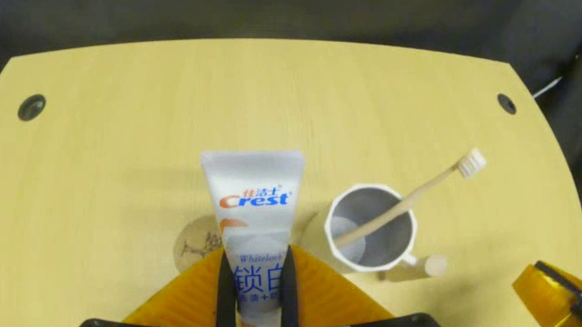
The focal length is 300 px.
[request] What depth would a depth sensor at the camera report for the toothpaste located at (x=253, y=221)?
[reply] 10.8 cm
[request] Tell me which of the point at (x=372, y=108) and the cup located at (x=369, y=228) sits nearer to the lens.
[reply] the cup located at (x=369, y=228)
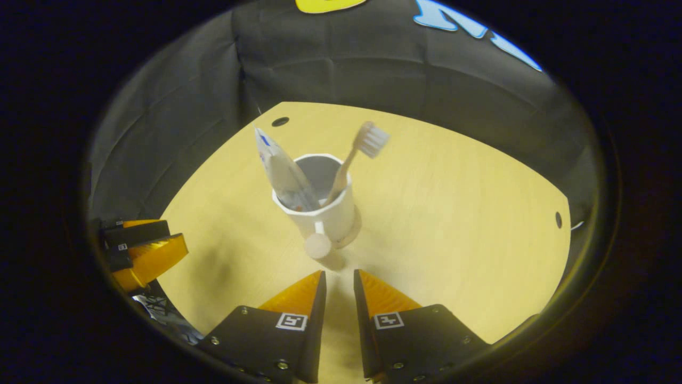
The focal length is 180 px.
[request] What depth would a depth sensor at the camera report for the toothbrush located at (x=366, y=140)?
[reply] 8.7 cm
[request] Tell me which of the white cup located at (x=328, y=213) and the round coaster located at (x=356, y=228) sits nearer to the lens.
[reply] the white cup
